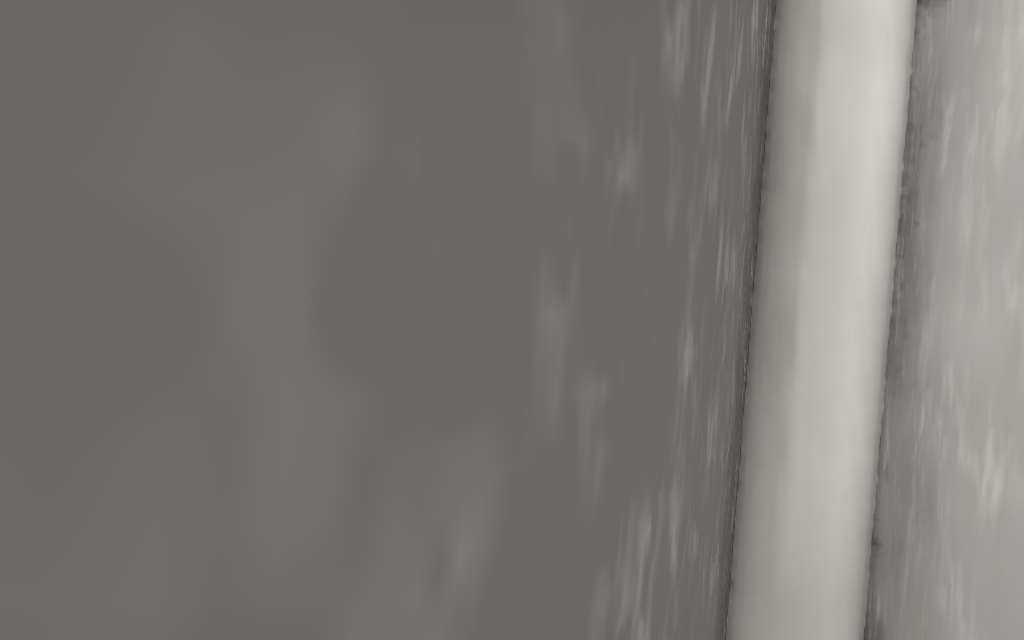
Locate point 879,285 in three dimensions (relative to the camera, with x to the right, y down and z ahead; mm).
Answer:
(462, -43, 1181)

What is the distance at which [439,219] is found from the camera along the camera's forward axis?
12.6 cm

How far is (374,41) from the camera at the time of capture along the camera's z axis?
10.3 cm

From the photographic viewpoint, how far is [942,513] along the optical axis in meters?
0.714

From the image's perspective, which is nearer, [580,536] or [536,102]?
[536,102]

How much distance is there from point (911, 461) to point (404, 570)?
0.877 meters

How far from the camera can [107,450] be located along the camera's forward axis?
0.219ft

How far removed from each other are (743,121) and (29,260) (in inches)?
29.23

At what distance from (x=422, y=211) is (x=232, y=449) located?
0.047 meters

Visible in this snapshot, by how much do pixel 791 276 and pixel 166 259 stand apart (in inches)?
47.41

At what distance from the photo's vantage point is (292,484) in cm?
9.3

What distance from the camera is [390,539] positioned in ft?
0.387

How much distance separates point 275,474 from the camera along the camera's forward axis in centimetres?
9.0

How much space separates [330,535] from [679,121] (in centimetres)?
29.1

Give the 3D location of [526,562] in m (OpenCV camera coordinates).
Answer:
(0.003, 0.048, 0.186)

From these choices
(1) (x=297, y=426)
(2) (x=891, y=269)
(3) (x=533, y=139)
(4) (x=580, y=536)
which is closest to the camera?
(1) (x=297, y=426)

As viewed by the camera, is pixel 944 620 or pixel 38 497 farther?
pixel 944 620

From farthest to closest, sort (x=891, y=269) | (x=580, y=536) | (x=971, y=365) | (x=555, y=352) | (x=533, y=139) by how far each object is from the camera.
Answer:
1. (x=891, y=269)
2. (x=971, y=365)
3. (x=580, y=536)
4. (x=555, y=352)
5. (x=533, y=139)

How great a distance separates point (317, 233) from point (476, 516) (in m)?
0.072

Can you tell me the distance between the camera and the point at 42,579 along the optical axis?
0.062m

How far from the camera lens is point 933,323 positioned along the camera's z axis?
32.77 inches

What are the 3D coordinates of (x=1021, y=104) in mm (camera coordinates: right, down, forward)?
(305, -129, 563)

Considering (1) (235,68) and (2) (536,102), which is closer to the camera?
(1) (235,68)
